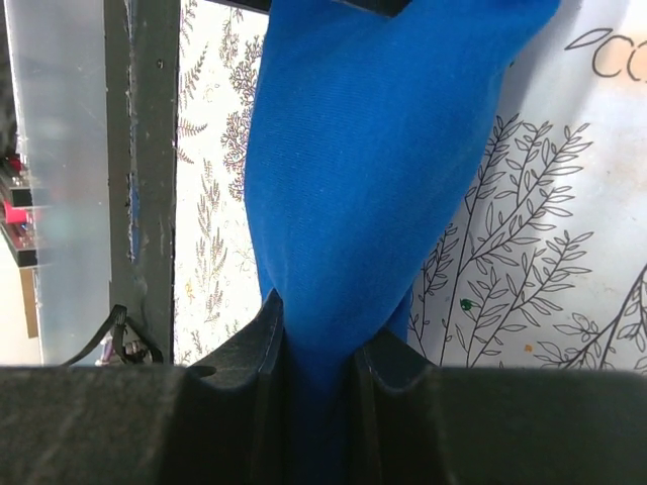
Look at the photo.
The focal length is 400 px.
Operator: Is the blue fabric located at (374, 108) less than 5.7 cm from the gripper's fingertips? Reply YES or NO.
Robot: NO.
